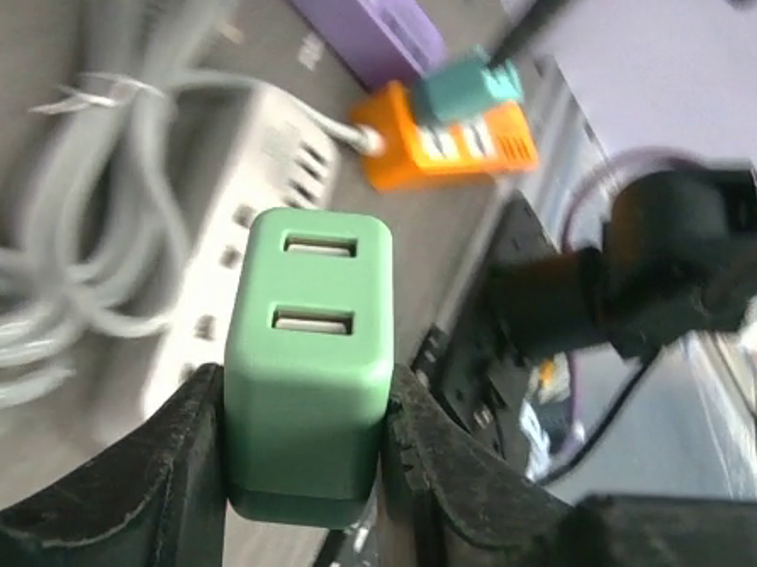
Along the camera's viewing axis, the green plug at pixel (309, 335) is 11 centimetres out.
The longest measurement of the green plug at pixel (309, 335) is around 5 centimetres.
